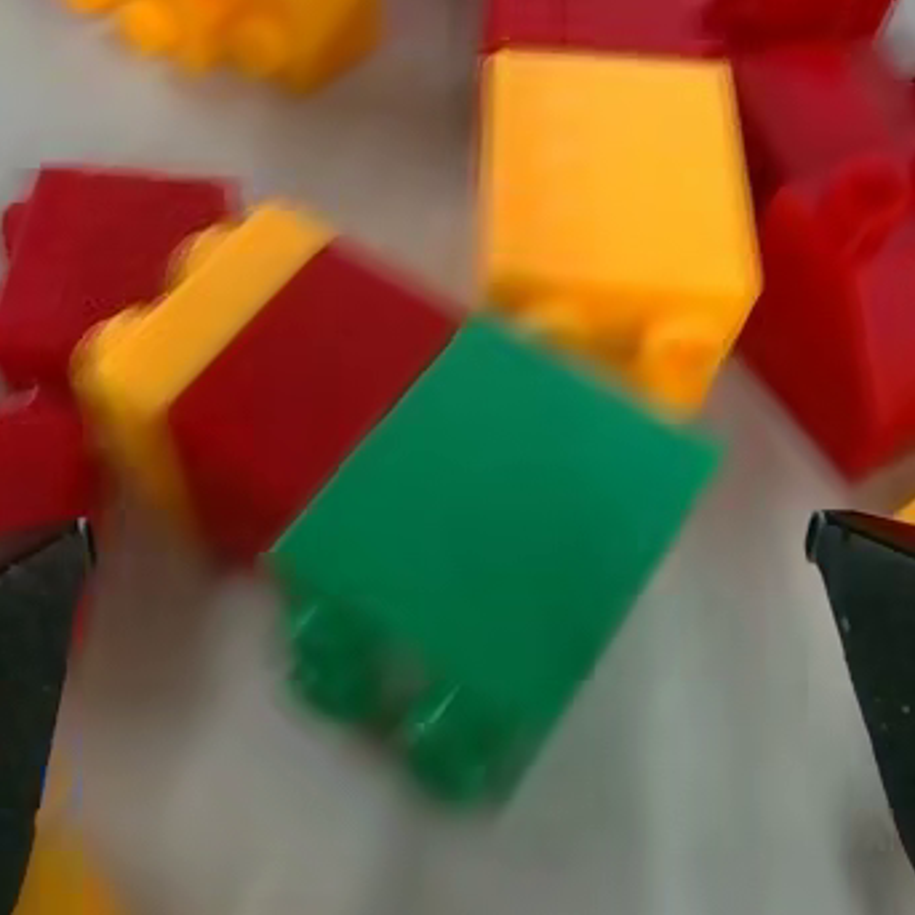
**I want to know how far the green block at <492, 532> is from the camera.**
About 9.9 cm.

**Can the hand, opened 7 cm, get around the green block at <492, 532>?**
Yes

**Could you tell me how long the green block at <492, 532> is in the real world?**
Around 4.5 cm, longest side.

